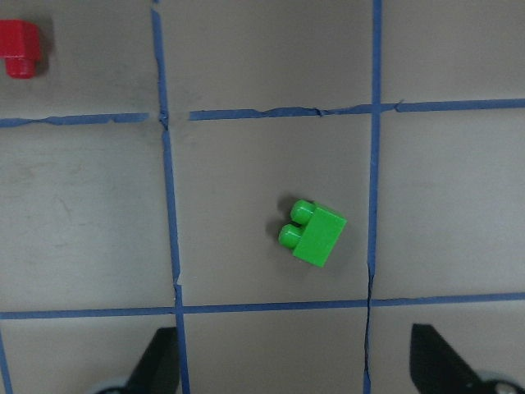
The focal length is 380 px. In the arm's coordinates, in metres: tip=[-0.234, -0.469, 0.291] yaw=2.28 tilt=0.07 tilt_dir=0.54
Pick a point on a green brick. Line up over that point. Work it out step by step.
Green brick: pixel (312, 237)
Where the gripper would land: (277, 207)
Gap right in the image ≈ 0.039 m
Gap up in the image ≈ -0.030 m
Image right, in the arm's axes = (cos(yaw), sin(yaw)) = (cos(2.28), sin(2.28)) = (-0.651, 0.759)
Image up, in the arm's axes = (-sin(yaw), cos(yaw)) = (-0.759, -0.651)
Move = gap right × image right + gap up × image up = 0.039 × (-0.651, 0.759) + (-0.030) × (-0.759, -0.651) = (-0.003, 0.049) m
Goal = tip + move = (-0.234, -0.469) + (-0.003, 0.049) = (-0.237, -0.420) m
Distance to move = √((-0.003)² + 0.049²) = 0.049 m
Lined up before moving (within 0.02 m)? 0.049 ≥ 0.02, so no
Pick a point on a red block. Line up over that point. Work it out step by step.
Red block: pixel (19, 34)
Where the gripper would land: (277, 207)
Gap right in the image ≈ -0.261 m
Gap up in the image ≈ 0.190 m
Image right, in the arm's axes = (cos(yaw), sin(yaw)) = (cos(2.28), sin(2.28)) = (-0.651, 0.759)
Image up, in the arm's axes = (-sin(yaw), cos(yaw)) = (-0.759, -0.651)
Move = gap right × image right + gap up × image up = -0.261 × (-0.651, 0.759) + 0.190 × (-0.759, -0.651) = (0.026, -0.322) m
Goal = tip + move = (-0.234, -0.469) + (0.026, -0.322) = (-0.208, -0.791) m
Distance to move = √(0.026² + (-0.322)²) = 0.323 m
Lined up before moving (within 0.02 m)? 0.323 ≥ 0.02, so no
